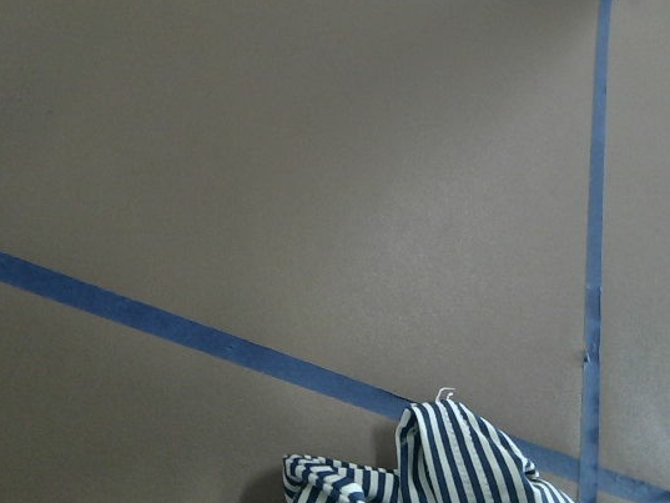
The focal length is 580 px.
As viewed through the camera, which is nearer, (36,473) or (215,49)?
(36,473)

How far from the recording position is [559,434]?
254 mm

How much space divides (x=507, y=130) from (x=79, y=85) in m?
0.214

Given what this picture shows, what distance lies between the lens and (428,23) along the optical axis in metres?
0.331

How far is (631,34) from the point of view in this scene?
0.399m

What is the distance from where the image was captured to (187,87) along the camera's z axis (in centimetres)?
25.9

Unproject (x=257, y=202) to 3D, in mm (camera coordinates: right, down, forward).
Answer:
(-33, -21, 248)

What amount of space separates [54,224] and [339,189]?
0.386ft

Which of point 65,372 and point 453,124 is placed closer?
point 65,372

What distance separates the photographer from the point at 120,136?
0.239m

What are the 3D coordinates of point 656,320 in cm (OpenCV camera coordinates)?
(17.0, 3.6, 30.0)

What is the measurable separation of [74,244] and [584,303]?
0.234 m

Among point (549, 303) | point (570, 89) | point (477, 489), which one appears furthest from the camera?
point (570, 89)

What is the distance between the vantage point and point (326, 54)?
0.295m

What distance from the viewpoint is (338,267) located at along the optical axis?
24.9cm

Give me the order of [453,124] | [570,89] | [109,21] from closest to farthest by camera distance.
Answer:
[109,21]
[453,124]
[570,89]

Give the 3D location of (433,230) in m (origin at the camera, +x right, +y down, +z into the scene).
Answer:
(0.047, -0.010, 0.274)

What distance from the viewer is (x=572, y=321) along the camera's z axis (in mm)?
280

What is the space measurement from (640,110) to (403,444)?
28.0cm

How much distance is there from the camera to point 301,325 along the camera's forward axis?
0.764 feet

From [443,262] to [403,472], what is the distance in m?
0.097

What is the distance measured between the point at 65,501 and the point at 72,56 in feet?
0.568
